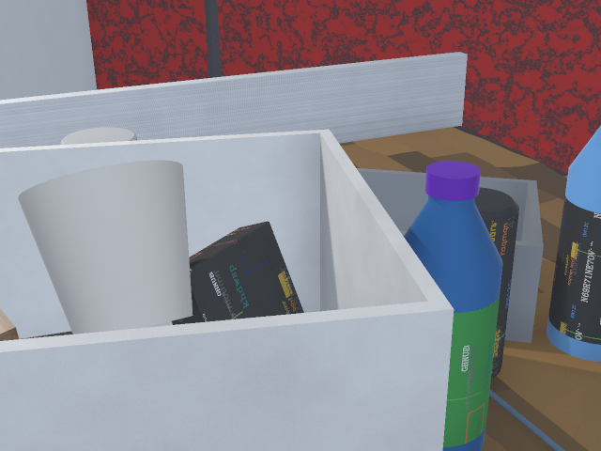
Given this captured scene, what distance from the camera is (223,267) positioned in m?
0.458

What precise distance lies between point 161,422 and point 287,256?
0.272m

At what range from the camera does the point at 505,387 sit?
54.8 centimetres

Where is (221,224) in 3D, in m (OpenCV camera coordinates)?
(-0.057, -0.001, 0.555)

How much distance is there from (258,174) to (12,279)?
0.190 m

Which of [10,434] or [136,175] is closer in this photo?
[10,434]

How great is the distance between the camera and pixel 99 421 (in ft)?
1.007

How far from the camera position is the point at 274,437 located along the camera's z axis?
12.76 inches

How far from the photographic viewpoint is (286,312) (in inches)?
19.51

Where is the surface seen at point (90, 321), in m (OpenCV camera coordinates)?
(-0.105, 0.048, 0.385)

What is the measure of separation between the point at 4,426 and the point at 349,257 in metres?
0.232

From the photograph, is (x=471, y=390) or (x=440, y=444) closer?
(x=440, y=444)

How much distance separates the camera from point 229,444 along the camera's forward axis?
0.322 m

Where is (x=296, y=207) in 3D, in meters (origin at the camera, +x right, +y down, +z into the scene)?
(-0.003, -0.013, 0.559)

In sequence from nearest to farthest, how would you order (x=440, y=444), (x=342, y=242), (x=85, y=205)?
(x=440, y=444), (x=85, y=205), (x=342, y=242)

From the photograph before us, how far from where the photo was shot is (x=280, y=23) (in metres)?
3.594

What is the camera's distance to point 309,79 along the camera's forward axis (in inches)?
40.76

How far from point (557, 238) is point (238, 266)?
1.414ft

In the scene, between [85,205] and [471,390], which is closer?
[85,205]

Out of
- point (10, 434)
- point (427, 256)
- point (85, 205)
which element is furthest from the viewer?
point (427, 256)

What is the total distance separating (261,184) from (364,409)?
25.2 cm

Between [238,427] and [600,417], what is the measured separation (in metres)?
0.304

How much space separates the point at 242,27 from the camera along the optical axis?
12.110 feet
